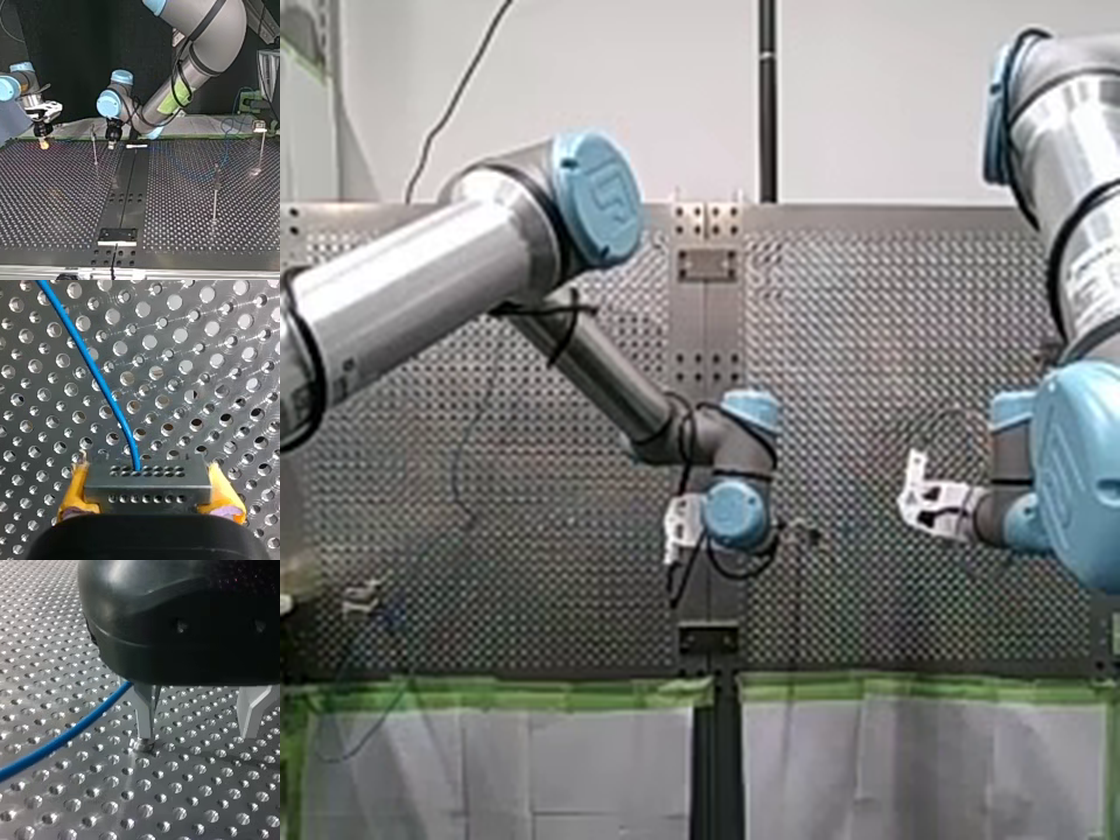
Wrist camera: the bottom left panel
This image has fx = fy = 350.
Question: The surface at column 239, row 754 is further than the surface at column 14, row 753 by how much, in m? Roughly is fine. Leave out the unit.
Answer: 0.04

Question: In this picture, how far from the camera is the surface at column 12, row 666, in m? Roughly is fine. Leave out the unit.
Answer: 0.31

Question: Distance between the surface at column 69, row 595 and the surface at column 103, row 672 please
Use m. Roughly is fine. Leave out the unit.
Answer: 0.21

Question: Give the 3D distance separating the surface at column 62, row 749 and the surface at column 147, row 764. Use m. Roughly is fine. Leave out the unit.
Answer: 0.06

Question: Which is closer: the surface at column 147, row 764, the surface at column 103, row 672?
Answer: surface at column 147, row 764

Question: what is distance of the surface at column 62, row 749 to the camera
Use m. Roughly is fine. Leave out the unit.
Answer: 0.23

